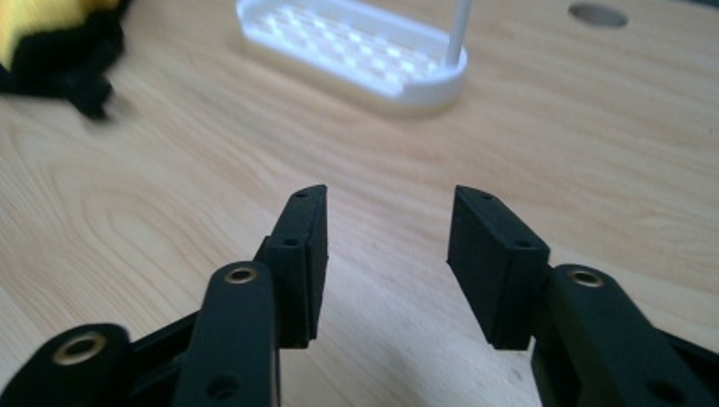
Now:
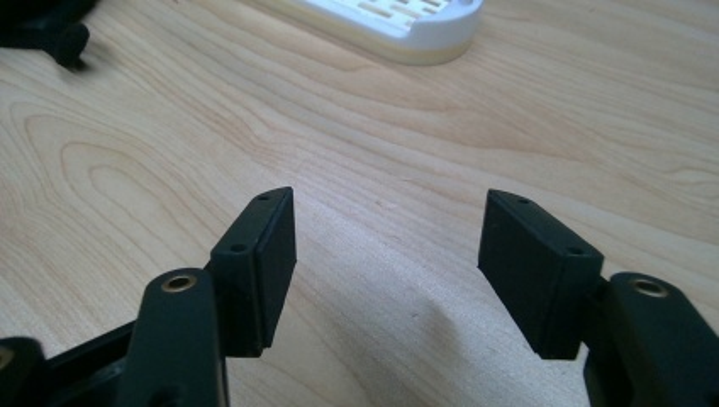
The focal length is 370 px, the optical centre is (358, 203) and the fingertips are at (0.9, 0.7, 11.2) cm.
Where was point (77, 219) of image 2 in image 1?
[95, 259]
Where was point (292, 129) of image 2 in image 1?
[295, 177]
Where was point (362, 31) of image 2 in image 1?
[359, 89]
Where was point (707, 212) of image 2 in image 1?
[673, 255]
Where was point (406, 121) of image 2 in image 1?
[399, 170]
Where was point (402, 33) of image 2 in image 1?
[396, 90]
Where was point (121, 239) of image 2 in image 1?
[136, 279]
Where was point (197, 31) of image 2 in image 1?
[210, 86]
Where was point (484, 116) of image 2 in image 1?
[469, 165]
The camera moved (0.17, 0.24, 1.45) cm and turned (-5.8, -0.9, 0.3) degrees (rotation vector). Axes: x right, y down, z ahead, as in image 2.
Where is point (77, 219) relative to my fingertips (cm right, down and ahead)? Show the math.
In image 1: (95, 259)
Lens distortion: small
With the camera's turn undone = (95, 259) rotated by (5.8, 0.9, -0.3) degrees = (106, 222)
Shift in x = 106 - 77 = 29 px
Pixels from centre = 106 - 358 = -252 px
Depth = (focal length * move right - pixels from centre * move ahead) / shift = (370 * 0.17 - (-252) * 1.45) / 29 = (62.9 - (-365.4)) / 29 = 428.3 / 29 = 14.8 cm
Right of the camera ~ -11.4 cm
Down from the camera ~ 0.7 cm
Offset = (right, down, depth) - fingertips = (-11.4, 0.7, 14.8) - (0.9, 0.7, 11.2) = (-12.3, 0.0, 3.6) cm
If I closed now, would that point be between the fingertips? no
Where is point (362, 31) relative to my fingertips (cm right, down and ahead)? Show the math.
In image 1: (359, 89)
Lens distortion: small, but the shift is too small to rely on once the turn is undone
Depth ~ 19.7 cm
Right of the camera = (x - centre x) * depth / focal length = (362 - 358) * 19.7 / 370 = 0.2 cm
Down from the camera = (y - centre y) * depth / focal length = (31 - 203) * 19.7 / 370 = -9.2 cm
Offset = (right, down, depth) - fingertips = (0.2, -9.2, 19.7) - (0.9, 0.7, 11.2) = (-0.7, -9.9, 8.5) cm
If I closed now, would that point be between the fingertips? no
